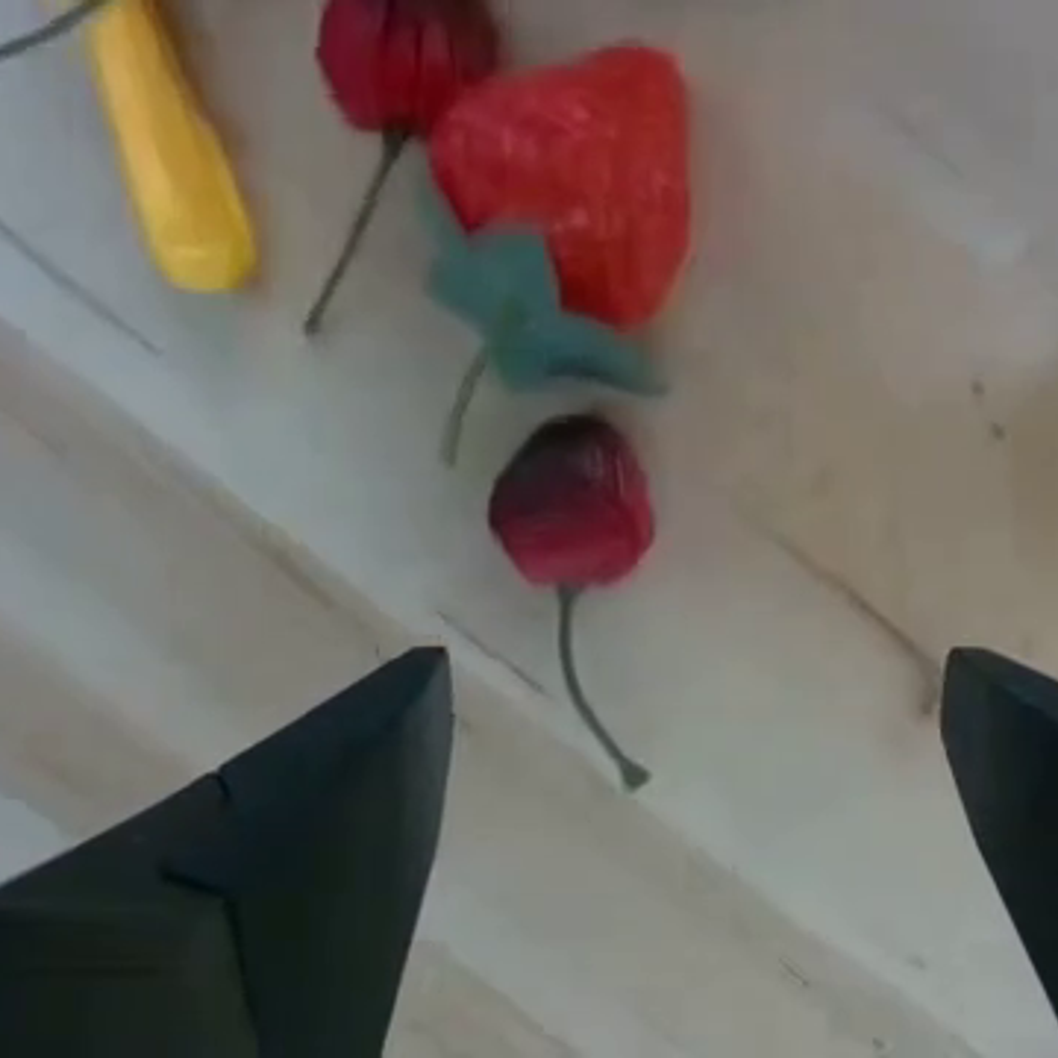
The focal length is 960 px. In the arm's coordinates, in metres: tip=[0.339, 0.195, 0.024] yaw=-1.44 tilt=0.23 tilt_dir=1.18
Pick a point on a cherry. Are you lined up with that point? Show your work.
Cherry: at (571, 504)
Spot straight below the gripper: (747, 605)
Error right in the image ≈ -0.021 m
Error up in the image ≈ 0.018 m
Image right, in the arm's axes = (cos(yaw), sin(yaw)) = (cos(-1.44), sin(-1.44)) = (0.130, -0.991)
Image up, in the arm's axes = (-sin(yaw), cos(yaw)) = (0.991, 0.130)
Move = error right × image right + error up × image up = -0.021 × (0.130, -0.991) + 0.018 × (0.991, 0.130) = (0.015, 0.023) m
Goal = tip + move = (0.339, 0.195) + (0.015, 0.023) = (0.354, 0.218) m
Distance to move = √(0.015² + 0.023²) = 0.027 m
Lined up (within 0.02 m)? 0.027 ≥ 0.02, so no
